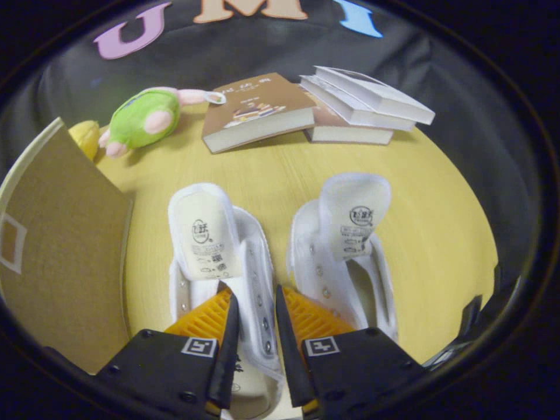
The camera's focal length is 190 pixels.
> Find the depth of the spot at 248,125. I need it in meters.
~0.234 meters
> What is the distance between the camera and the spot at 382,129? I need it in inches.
~10.5 inches
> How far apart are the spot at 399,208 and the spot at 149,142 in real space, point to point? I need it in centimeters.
~40.6 centimeters
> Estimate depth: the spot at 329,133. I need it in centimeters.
~27.2 centimeters
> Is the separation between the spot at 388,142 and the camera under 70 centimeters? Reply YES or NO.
YES
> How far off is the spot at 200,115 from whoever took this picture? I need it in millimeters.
~318 millimeters
